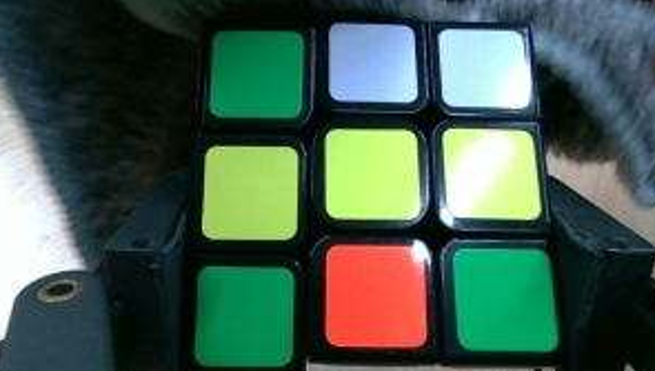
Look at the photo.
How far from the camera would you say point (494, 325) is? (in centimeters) about 8.2 centimeters
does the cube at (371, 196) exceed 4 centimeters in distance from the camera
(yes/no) yes
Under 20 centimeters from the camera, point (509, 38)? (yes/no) yes
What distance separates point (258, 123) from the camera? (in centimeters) about 9.1 centimeters
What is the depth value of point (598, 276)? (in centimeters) about 7.3 centimeters
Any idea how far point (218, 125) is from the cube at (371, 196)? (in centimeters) about 3.2 centimeters
